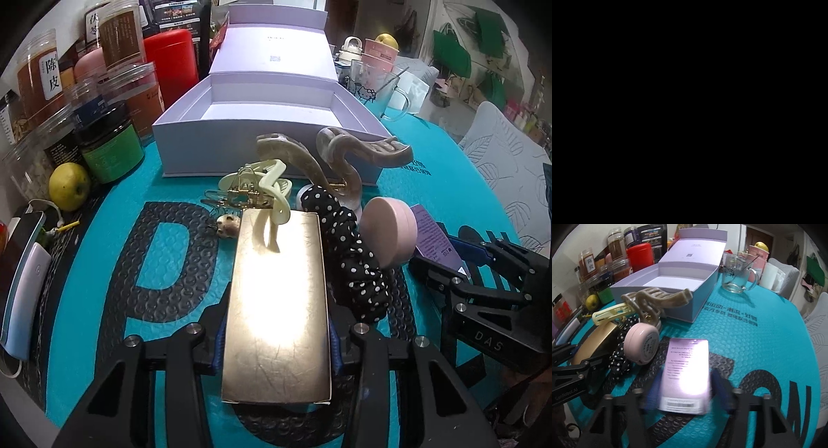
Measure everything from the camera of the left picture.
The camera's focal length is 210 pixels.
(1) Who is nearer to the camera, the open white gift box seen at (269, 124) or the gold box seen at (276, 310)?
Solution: gold box
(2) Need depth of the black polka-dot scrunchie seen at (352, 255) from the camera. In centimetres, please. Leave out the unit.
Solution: 12.0
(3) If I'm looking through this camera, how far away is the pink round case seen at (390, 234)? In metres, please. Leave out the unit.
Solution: 0.116
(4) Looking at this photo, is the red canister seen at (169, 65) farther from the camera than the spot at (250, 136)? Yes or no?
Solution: Yes.
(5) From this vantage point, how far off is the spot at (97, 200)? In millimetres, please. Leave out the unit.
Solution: 168
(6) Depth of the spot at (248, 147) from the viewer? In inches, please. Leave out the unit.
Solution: 6.6
